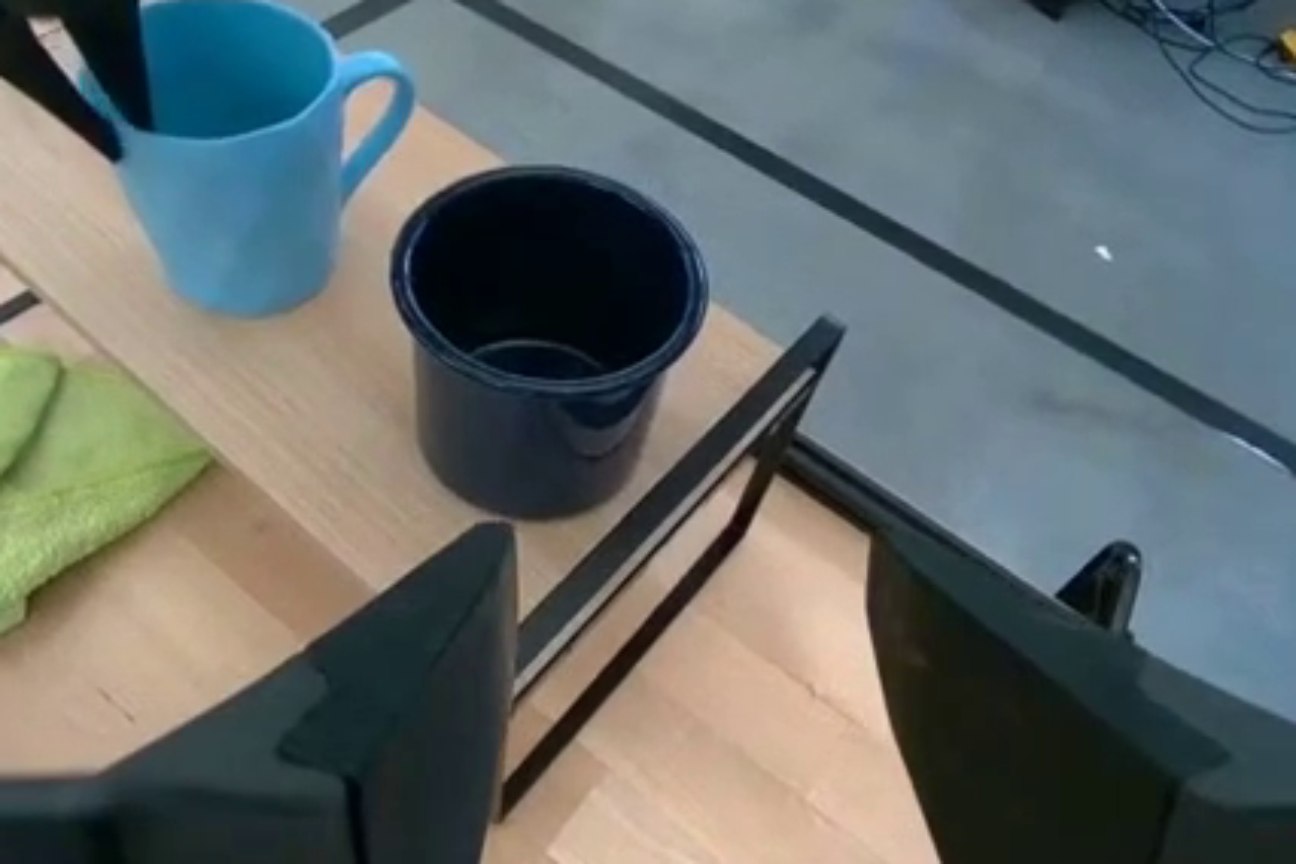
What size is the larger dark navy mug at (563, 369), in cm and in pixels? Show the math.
Real size ≈ 12.3 cm
Edge pixels: (528, 168), (589, 510)
Size in pixels = √((589 − 528)² + (510 − 168)²) = 347 px
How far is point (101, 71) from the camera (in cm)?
31.2
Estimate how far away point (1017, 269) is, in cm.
196.6
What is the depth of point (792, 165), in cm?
207.9
